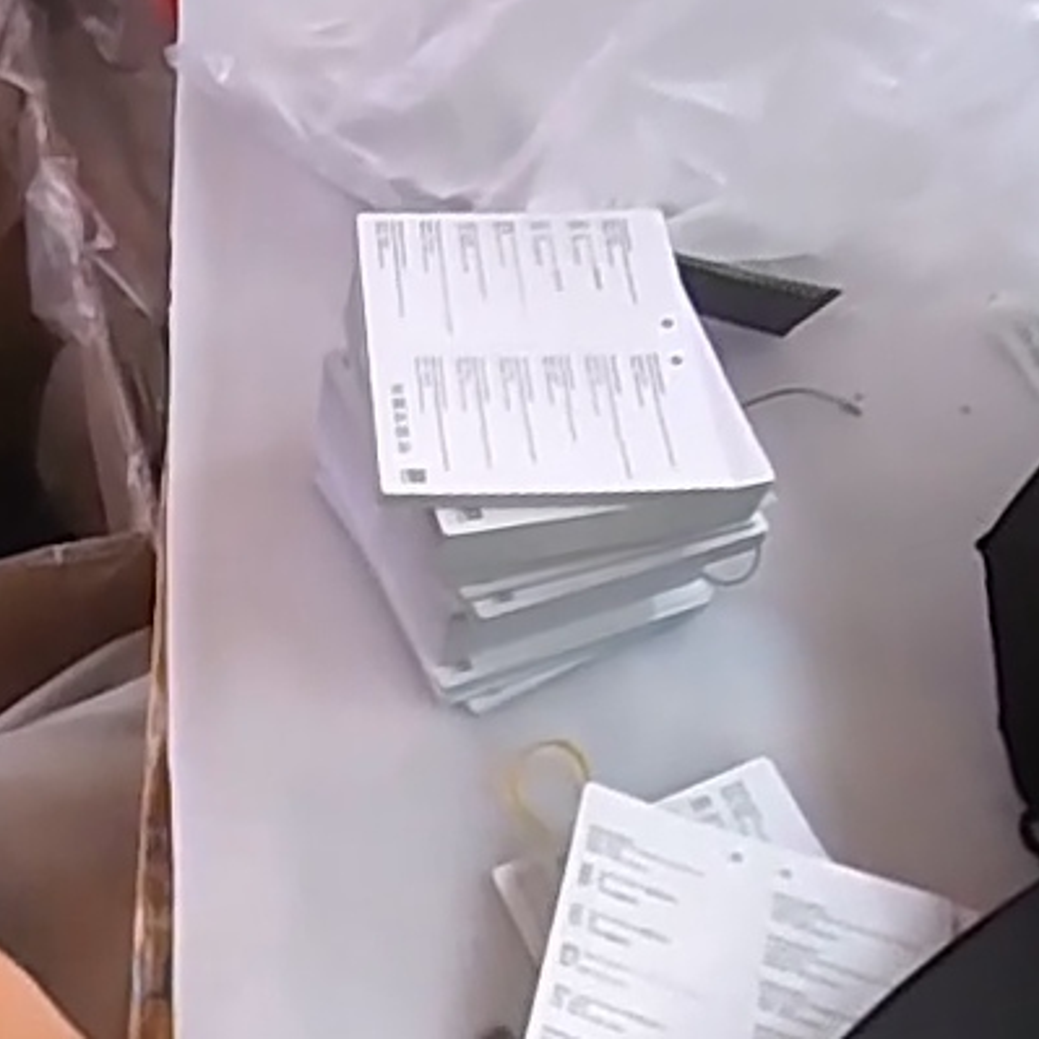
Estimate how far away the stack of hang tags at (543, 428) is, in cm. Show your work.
Edges: (490, 212), (490, 711)
Actual size ≈ 14.8 cm
Size in the image = 711 − 212 = 499 px
Focal length ≈ 1500 px
Distance from the camera = focal length × actual size ÷ size in the image = 1500 × 14.8 ÷ 499 = 44.5 cm
